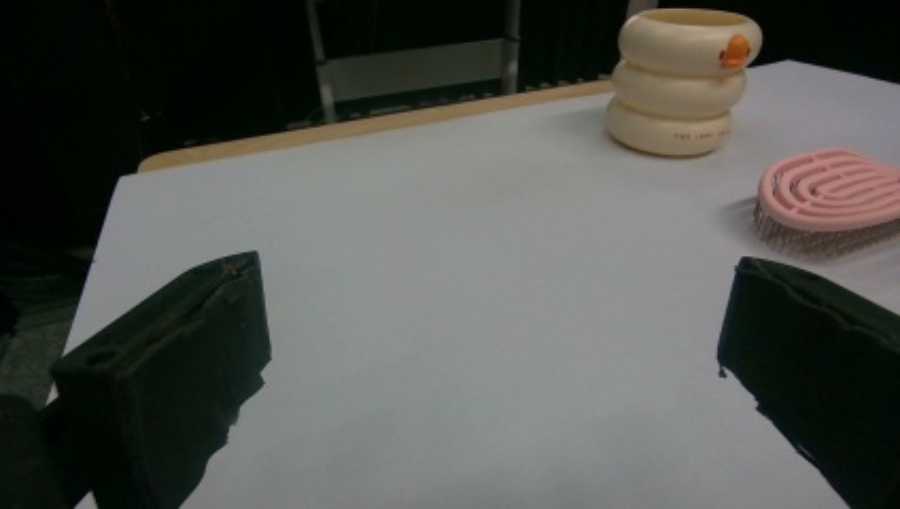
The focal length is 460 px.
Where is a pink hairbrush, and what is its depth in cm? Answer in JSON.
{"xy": [826, 213], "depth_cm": 25.4}
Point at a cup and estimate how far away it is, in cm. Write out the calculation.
Pixel: (688, 47)
Edge pixels: (617, 70), (742, 91)
Size in the image = sqrt((742 - 617)^2 + (91 - 70)^2) = 127 px
Physical size: about 9.5 cm
Depth = focal length * physical size / size in the image = 460 * 9.5 / 127 = 34.4 cm
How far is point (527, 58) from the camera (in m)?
2.34
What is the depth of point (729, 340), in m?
0.09
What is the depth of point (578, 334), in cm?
22.3
